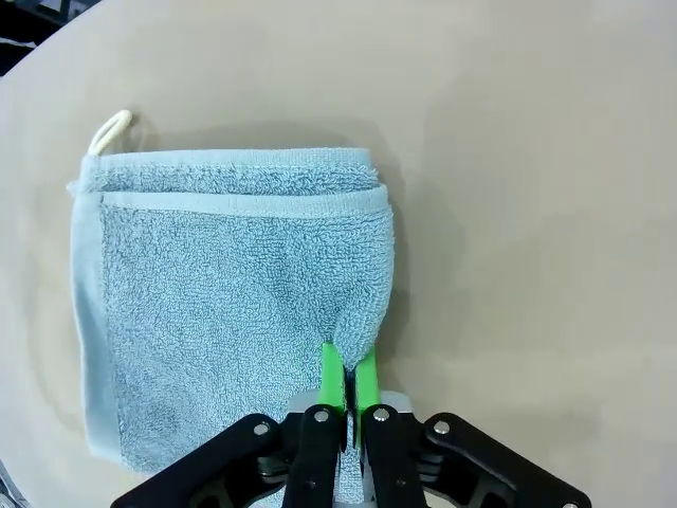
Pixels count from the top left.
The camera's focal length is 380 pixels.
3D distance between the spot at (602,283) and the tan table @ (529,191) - 0.050 metres
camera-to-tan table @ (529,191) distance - 0.133 metres
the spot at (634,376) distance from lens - 0.133 metres
